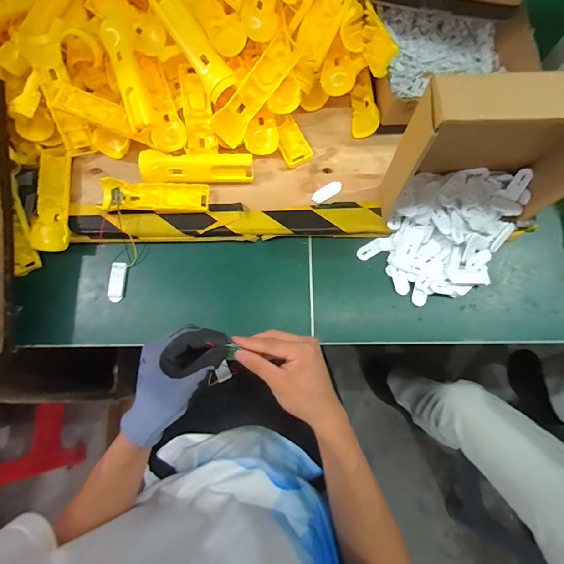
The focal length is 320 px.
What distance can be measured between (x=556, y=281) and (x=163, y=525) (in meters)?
0.622

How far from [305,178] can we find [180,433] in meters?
0.452

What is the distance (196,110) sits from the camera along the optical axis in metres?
0.483

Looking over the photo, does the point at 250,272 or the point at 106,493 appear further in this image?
the point at 250,272

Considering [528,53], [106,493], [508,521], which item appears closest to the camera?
[106,493]

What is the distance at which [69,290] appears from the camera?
1.551ft

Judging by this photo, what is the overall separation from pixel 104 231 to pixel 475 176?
543mm

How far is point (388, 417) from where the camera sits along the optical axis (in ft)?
3.649

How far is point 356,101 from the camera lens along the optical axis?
51.8 cm

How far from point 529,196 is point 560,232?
98 mm

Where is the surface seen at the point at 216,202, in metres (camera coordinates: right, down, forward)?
(-0.101, -0.121, 0.487)

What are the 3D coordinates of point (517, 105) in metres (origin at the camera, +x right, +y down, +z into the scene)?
(0.212, -0.158, 0.285)

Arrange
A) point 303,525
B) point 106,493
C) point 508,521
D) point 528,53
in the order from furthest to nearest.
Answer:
point 508,521 → point 528,53 → point 303,525 → point 106,493

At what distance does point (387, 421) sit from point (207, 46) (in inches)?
45.52

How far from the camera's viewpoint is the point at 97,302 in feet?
1.530

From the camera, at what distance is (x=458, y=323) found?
0.454m

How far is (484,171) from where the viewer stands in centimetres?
45.0

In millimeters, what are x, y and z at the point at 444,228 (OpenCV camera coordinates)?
(229, -75, 447)

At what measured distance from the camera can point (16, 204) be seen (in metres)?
0.483

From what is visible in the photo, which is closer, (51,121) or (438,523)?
(51,121)

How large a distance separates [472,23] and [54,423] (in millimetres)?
1370

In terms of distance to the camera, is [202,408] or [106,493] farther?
[202,408]

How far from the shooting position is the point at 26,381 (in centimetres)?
71.3
